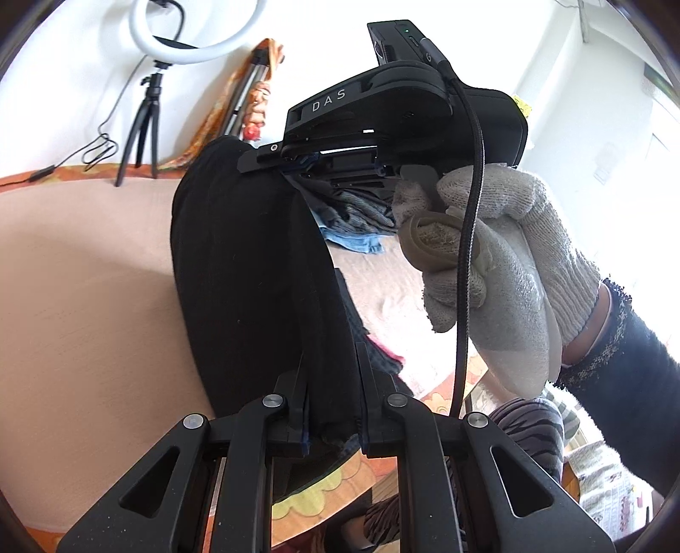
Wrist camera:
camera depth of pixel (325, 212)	40.9 centimeters
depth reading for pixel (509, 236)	8.2 centimeters
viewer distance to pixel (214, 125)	40.8 centimeters
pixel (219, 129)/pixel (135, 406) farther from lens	Pixel (219, 129)
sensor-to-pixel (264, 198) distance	12.9 centimeters
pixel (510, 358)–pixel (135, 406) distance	25.0 centimeters
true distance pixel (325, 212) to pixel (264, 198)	29.0 centimeters
